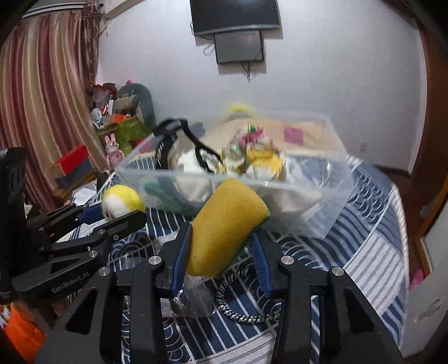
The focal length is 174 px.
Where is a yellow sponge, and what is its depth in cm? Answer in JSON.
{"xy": [226, 227], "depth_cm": 10.2}
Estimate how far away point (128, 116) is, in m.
1.44
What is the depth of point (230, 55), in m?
1.12
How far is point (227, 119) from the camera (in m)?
0.27
